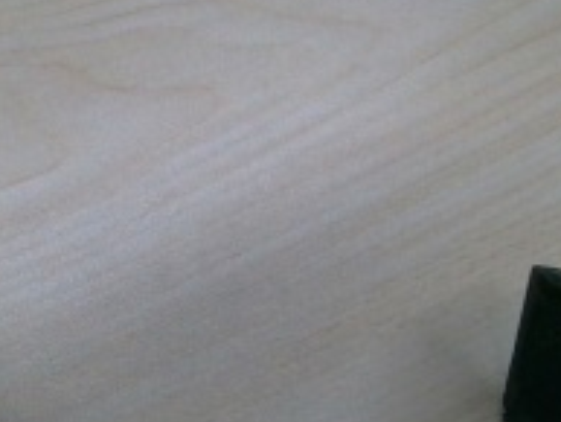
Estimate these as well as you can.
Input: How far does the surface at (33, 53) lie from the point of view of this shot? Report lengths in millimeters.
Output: 126
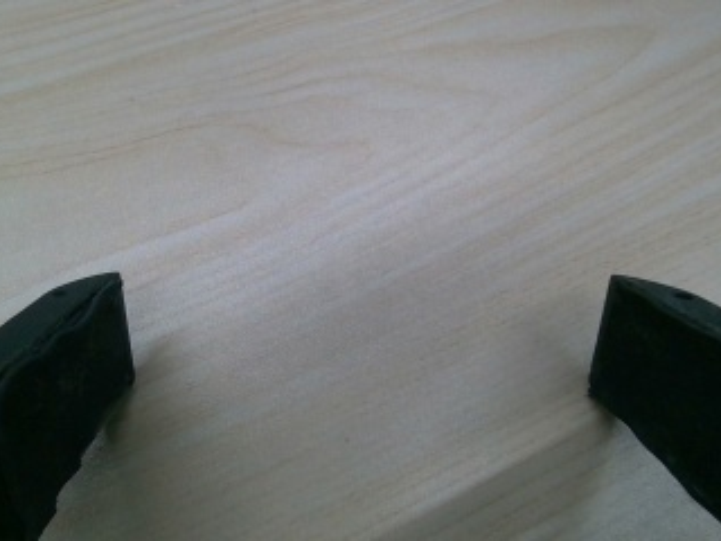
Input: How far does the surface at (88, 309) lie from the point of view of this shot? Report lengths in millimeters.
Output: 72
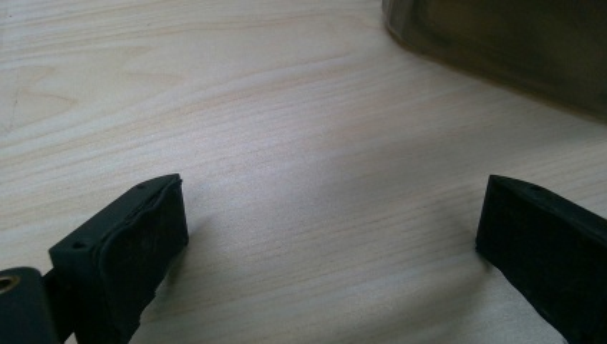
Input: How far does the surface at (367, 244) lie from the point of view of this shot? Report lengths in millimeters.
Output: 101
